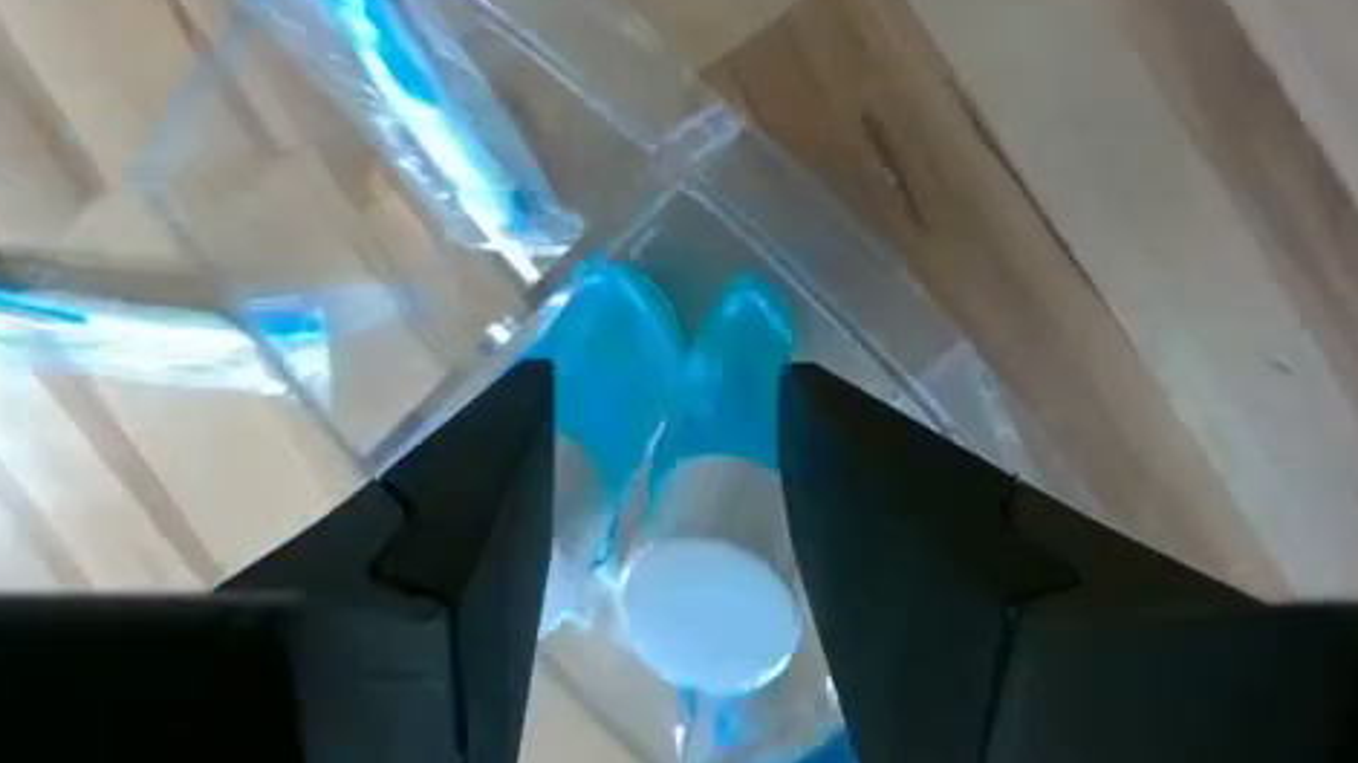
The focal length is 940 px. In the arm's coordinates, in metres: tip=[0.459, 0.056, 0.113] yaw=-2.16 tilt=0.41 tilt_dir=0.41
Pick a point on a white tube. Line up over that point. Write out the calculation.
White tube: pixel (700, 596)
Spot straight below the gripper: (785, 303)
Offset right in the image: about 0.003 m
Offset up in the image: about -0.021 m
Image right, in the arm's axes = (cos(yaw), sin(yaw)) = (cos(-2.16), sin(-2.16)) = (-0.556, -0.831)
Image up, in the arm's axes = (-sin(yaw), cos(yaw)) = (0.831, -0.556)
Move = offset right * image right + offset up * image up = 0.003 * (-0.556, -0.831) + (-0.021) * (0.831, -0.556) = (-0.019, 0.009) m
Goal = tip + move = (0.459, 0.056) + (-0.019, 0.009) = (0.440, 0.065) m
Distance to move = sqrt((-0.019)^2 + 0.009^2) = 0.021 m
Already lined up (within 0.02 m)? 0.021 >= 0.02, so no
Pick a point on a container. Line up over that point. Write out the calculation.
Container: pixel (613, 278)
Spot straight below the gripper: (785, 303)
Offset right in the image: about -0.036 m
Offset up in the image: about 0.003 m
Image right, in the arm's axes = (cos(yaw), sin(yaw)) = (cos(-2.16), sin(-2.16)) = (-0.556, -0.831)
Image up, in the arm's axes = (-sin(yaw), cos(yaw)) = (0.831, -0.556)
Move = offset right * image right + offset up * image up = -0.036 * (-0.556, -0.831) + 0.003 * (0.831, -0.556) = (0.023, 0.028) m
Goal = tip + move = (0.459, 0.056) + (0.023, 0.028) = (0.482, 0.084) m
Distance to move = sqrt(0.023^2 + 0.028^2) = 0.036 m
Already lined up (within 0.02 m)? 0.036 >= 0.02, so no
